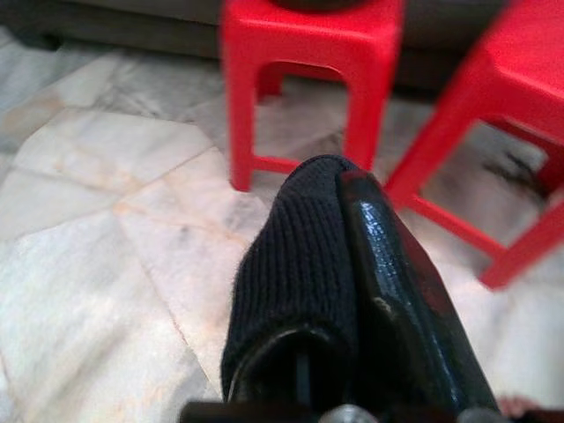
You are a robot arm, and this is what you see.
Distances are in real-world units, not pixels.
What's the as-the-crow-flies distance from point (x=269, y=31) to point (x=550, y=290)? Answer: about 0.783 meters
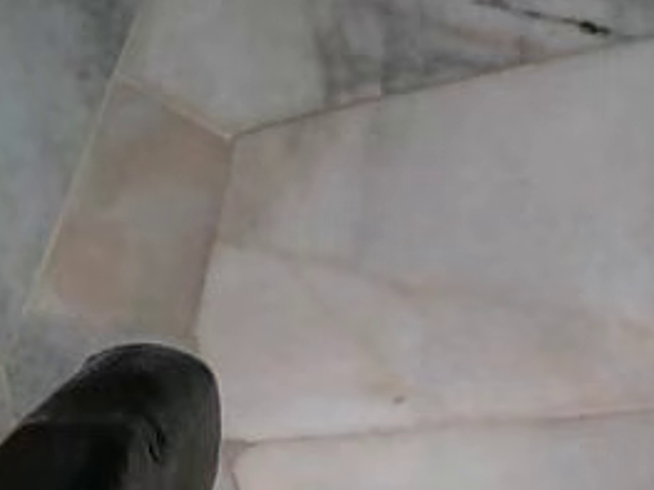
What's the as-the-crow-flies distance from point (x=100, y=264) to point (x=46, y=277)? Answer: about 0.048 meters
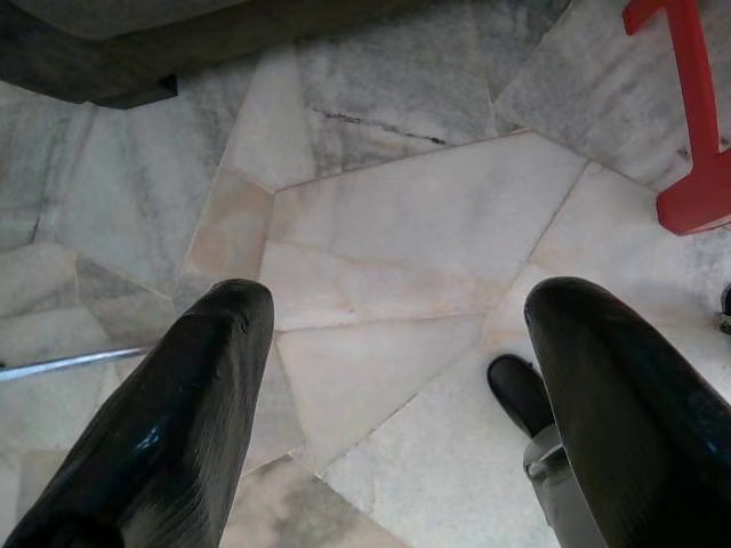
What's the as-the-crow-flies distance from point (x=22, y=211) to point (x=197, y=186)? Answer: about 0.381 meters
